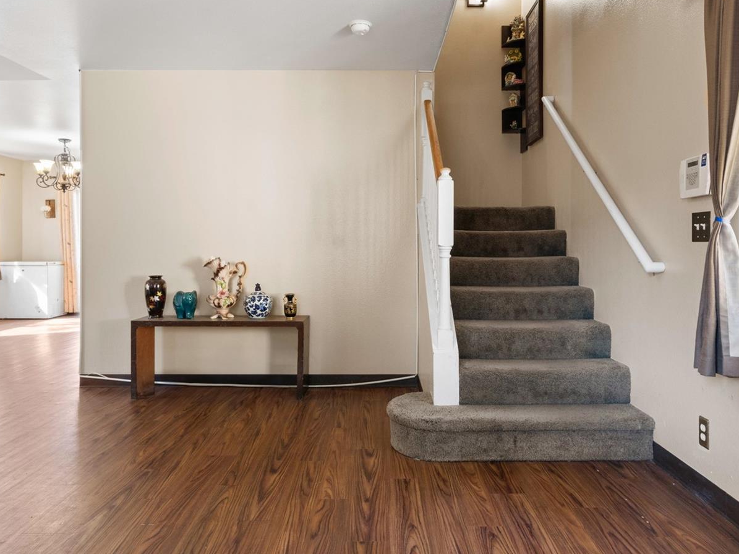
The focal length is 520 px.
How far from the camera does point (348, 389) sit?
4.17m

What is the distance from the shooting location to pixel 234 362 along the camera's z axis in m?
4.30

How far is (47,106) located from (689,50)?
19.2ft

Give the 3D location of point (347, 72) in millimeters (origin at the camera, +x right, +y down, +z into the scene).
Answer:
(-177, -1670, 4216)

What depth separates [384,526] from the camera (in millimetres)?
2031

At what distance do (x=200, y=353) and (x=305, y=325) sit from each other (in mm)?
974

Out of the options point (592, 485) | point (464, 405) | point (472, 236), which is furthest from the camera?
point (472, 236)

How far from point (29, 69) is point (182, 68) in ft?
4.02

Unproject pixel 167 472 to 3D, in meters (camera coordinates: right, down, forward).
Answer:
(-0.98, 0.95, 2.57)

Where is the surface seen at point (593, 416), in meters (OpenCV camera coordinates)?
(1.14, 0.71, 2.60)

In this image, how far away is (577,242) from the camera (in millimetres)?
3618

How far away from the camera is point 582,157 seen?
10.5 feet

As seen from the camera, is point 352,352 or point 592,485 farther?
point 352,352

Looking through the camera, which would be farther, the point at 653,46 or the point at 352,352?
the point at 352,352

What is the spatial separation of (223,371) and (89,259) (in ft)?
4.63

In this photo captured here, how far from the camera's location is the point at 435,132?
3.26 m

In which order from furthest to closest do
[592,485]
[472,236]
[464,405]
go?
[472,236] → [464,405] → [592,485]

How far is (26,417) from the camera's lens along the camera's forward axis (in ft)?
11.4

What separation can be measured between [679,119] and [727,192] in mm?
575

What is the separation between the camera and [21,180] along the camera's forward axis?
896 centimetres

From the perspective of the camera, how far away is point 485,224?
428 cm

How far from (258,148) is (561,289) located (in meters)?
2.60

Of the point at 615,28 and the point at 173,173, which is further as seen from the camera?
the point at 173,173
